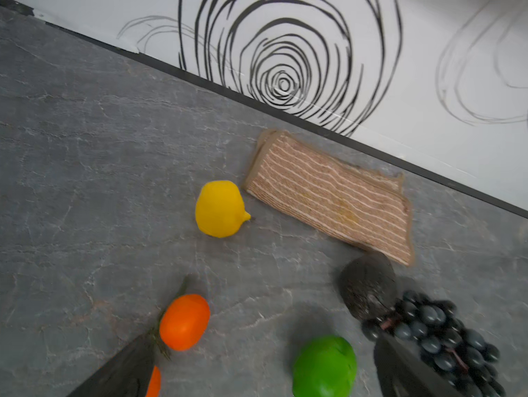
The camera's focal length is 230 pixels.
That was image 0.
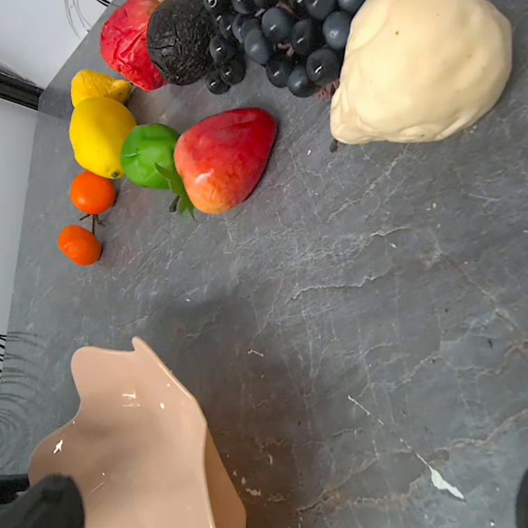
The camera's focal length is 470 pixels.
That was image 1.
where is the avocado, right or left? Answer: left
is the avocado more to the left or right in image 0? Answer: right
